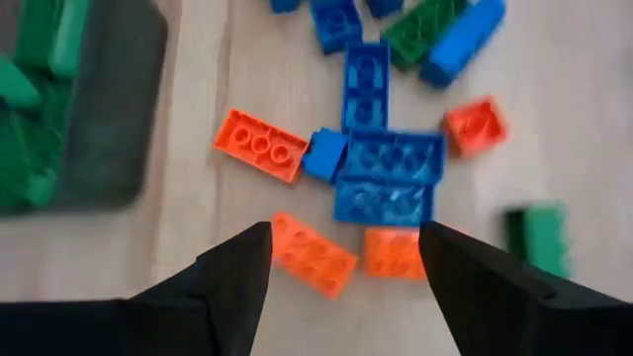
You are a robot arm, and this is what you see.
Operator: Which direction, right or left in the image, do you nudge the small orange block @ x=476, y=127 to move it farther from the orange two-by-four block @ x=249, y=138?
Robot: right
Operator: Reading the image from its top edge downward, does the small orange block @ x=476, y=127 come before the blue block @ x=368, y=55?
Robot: no
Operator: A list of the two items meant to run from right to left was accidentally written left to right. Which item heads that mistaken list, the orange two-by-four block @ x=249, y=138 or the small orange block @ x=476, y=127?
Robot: the orange two-by-four block
